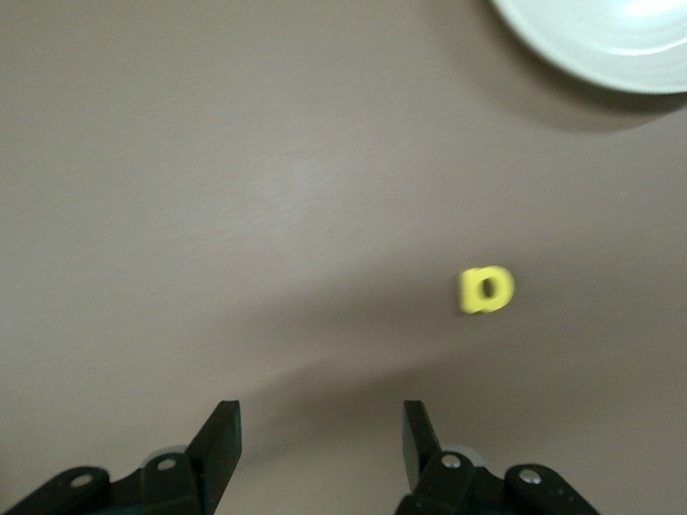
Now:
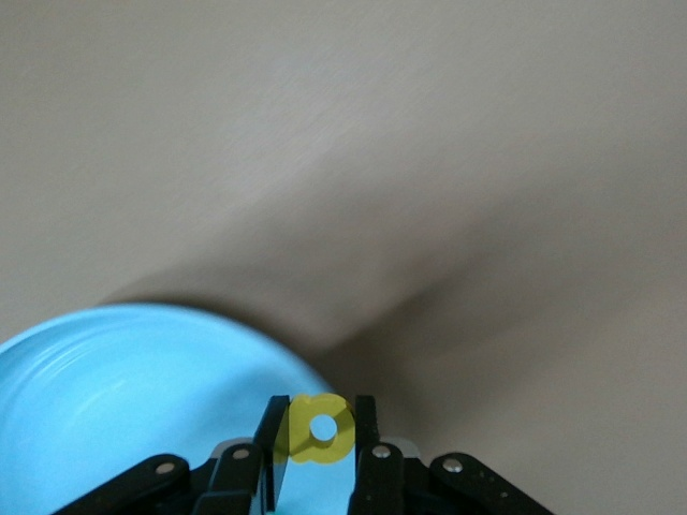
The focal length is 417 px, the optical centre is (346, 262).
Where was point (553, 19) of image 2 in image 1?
[158, 233]
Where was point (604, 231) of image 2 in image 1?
[179, 401]
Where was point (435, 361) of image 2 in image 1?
[25, 477]
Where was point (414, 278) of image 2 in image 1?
[21, 404]
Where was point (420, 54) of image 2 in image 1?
[55, 236]
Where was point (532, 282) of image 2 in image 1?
[116, 429]
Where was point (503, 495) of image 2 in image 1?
on the gripper
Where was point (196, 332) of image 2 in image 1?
out of view
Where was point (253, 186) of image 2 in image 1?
out of view
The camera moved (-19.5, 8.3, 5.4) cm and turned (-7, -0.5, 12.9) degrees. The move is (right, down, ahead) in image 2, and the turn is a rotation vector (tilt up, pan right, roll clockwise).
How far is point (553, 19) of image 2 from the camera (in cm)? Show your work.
Same point in image 1: (158, 233)
Lens distortion: small
Corrected for the turn = (158, 233) rotated by (7, 0.5, -12.9) degrees = (153, 225)
Shift in x = 153 - 553 = -400 px
Pixels from centre = 153 - 346 = -193 px
Depth = (focal length × move right - pixels from centre × move ahead) / shift = (417 × (-19.5) - (-193) × 5.4) / (-400) = (-8131.5 - (-1042.2)) / (-400) = -7089.3 / (-400) = 17.7 cm
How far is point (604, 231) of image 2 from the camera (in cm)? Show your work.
Same point in image 1: (179, 401)
Lens distortion: small
Corrected for the turn = (179, 401) rotated by (7, 0.5, -12.9) degrees = (217, 378)
Shift in x = 217 - 604 = -387 px
Pixels from centre = 217 - 346 = -129 px
Depth = (focal length × move right - pixels from centre × move ahead) / shift = (417 × (-19.5) - (-129) × 5.4) / (-387) = (-8131.5 - (-696.6)) / (-387) = -7434.9 / (-387) = 19.2 cm
